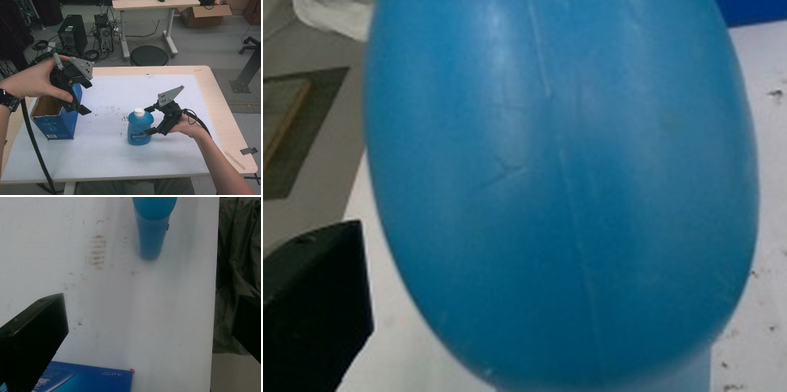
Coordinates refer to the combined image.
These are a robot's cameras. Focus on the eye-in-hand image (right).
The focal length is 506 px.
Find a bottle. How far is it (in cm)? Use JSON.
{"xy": [558, 168], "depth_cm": 5.2}
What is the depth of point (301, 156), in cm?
140.0
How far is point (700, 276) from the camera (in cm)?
5.5
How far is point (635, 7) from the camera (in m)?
0.054
